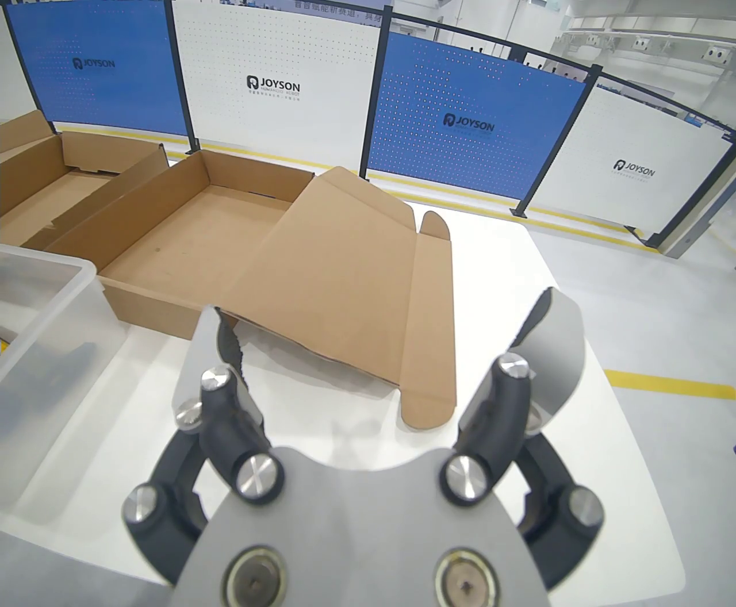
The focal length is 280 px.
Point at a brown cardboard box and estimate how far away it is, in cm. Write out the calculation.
Location: (325, 262)
Opposite edges: (116, 201), (453, 325)
Span in the image = √((453 - 116)² + (325 - 201)²) = 359 px
Actual span ≈ 48.3 cm
Depth = focal length × actual span / span in the image = 280 × 48.3 / 359 = 37.7 cm
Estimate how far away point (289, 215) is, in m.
0.377
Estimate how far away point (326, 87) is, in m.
1.973
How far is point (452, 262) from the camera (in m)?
0.461
